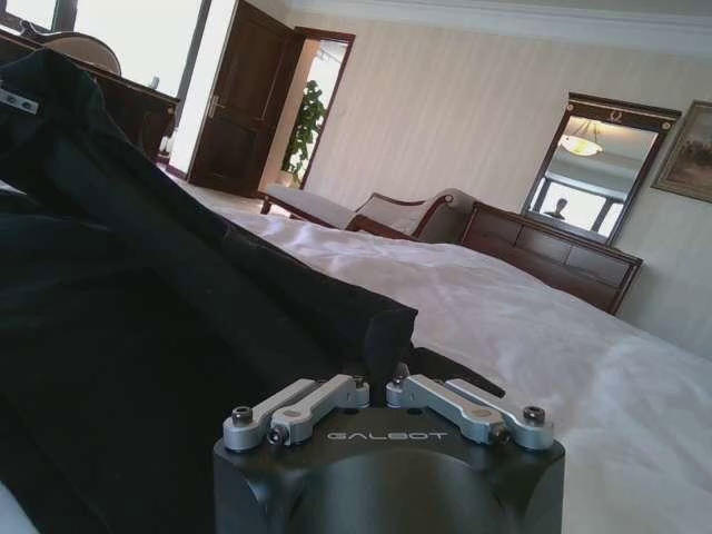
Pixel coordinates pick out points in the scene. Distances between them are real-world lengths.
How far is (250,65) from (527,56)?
2895 millimetres

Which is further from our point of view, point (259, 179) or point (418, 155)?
point (259, 179)

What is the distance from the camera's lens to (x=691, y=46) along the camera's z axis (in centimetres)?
292.7

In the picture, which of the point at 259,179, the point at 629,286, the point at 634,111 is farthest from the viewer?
the point at 259,179

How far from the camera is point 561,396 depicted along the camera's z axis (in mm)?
496

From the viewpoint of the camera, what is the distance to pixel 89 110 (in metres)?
0.37

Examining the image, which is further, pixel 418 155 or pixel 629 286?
pixel 418 155

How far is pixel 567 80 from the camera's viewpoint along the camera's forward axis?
3.37m

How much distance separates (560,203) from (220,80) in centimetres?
359.4

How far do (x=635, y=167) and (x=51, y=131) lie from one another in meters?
3.57

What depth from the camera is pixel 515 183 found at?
357.0 cm

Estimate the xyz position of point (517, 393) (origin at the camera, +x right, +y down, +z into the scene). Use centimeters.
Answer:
(17.9, 13.2, 46.4)

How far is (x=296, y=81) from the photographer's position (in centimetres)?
525.5

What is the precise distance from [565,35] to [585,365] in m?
3.64

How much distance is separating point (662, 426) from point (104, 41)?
5383 mm

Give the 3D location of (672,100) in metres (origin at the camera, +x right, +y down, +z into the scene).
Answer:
(2.214, -1.167, 2.973)

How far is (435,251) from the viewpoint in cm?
129.6

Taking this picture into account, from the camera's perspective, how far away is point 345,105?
462.1 centimetres

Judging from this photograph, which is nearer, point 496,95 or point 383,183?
point 496,95

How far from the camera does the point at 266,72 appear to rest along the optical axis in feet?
16.28

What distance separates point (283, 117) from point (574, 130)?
3374 millimetres

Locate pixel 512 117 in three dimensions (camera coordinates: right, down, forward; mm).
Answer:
(1340, -1269, 3601)

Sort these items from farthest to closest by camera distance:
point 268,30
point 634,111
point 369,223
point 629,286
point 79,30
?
point 268,30
point 79,30
point 634,111
point 629,286
point 369,223
